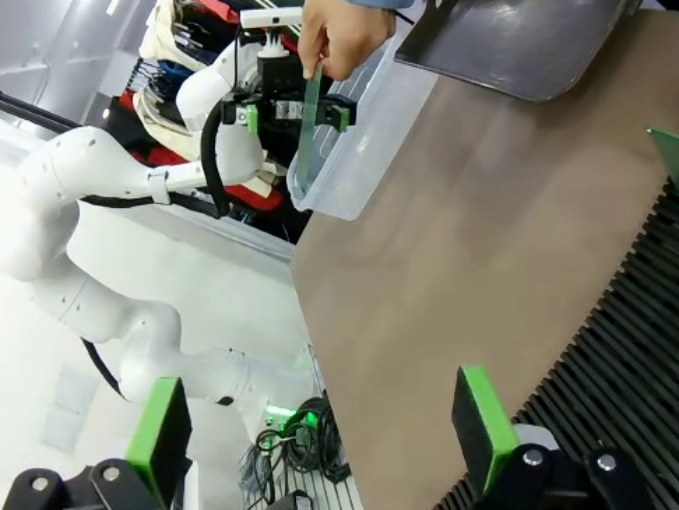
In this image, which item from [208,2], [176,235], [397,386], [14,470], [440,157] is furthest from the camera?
[14,470]

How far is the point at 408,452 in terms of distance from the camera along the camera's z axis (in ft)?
1.589

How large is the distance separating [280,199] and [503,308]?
1.782 m

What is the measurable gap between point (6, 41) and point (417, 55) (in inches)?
121.53

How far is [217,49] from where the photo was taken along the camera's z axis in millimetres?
1765

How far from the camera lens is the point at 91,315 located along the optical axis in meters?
0.852

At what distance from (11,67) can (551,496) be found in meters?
3.800

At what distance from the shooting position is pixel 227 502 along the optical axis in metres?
1.217

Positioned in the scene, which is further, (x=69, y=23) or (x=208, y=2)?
(x=69, y=23)

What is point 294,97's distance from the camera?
0.565m

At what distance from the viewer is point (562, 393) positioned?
33.2 centimetres

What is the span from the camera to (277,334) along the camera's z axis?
211.9 centimetres

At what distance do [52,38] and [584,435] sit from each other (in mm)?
4244

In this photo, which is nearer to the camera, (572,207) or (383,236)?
(572,207)

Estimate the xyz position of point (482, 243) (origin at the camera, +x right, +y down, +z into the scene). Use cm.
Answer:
(15.0, -1.1, 51.5)

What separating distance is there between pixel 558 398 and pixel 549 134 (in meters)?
0.273

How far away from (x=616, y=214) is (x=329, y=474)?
67.8 cm

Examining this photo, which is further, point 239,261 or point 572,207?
point 239,261

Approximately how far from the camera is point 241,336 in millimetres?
2077

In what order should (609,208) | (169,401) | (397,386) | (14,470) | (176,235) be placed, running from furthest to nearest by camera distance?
1. (14,470)
2. (176,235)
3. (397,386)
4. (609,208)
5. (169,401)

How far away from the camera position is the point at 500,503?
0.082 metres

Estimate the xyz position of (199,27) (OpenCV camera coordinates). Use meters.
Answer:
(-0.529, -0.869, 1.743)

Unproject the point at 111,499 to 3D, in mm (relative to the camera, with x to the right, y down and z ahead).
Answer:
(-42, 46, 80)
